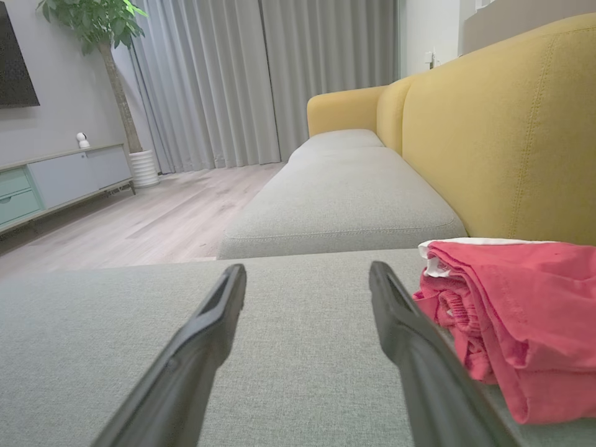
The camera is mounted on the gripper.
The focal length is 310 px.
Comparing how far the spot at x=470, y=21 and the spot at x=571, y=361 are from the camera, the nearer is the spot at x=571, y=361.
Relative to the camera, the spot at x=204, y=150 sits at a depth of 4.06 m.
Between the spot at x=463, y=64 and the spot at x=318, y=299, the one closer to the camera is the spot at x=318, y=299.
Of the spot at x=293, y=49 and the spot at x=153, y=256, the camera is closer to the spot at x=153, y=256.
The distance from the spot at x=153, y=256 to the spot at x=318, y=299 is 1.41 m.
